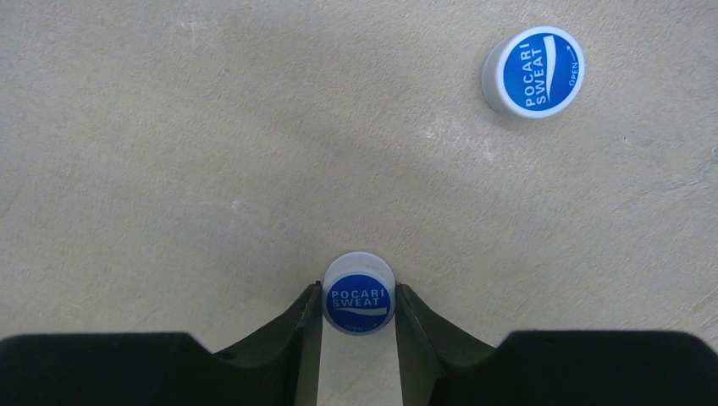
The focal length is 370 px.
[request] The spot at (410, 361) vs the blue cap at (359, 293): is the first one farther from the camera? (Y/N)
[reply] N
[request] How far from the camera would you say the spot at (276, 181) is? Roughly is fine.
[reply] roughly 6 inches
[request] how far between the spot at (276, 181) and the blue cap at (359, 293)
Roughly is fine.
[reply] roughly 2 inches
